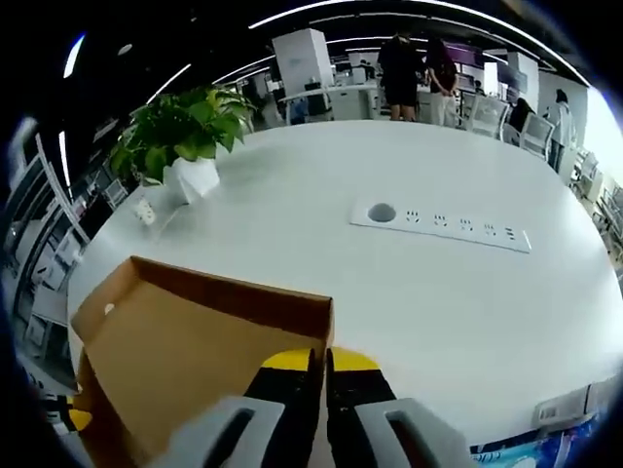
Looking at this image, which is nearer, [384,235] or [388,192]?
[384,235]

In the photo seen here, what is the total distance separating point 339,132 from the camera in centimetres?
59.5

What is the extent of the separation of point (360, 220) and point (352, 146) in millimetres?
304

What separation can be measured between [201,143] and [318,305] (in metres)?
0.42

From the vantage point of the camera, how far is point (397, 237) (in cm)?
25.1

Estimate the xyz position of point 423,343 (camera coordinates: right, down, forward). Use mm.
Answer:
(97, 86, 160)

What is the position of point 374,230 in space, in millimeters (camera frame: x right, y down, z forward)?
(73, -27, 267)

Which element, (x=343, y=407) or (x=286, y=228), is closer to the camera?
(x=343, y=407)

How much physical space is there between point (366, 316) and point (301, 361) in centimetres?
11.8

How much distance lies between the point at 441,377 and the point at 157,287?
0.34 m

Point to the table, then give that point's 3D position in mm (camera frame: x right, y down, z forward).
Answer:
[321, 195], at (4, -96, 345)

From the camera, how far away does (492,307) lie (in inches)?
6.28

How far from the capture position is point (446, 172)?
0.34 m

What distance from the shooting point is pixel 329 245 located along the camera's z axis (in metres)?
0.26

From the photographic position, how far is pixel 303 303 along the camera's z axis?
0.13 meters

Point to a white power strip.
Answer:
(443, 226)

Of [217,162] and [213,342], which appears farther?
[217,162]

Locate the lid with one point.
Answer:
(185, 331)

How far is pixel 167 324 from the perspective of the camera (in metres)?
0.17

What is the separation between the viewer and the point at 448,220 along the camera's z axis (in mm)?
254
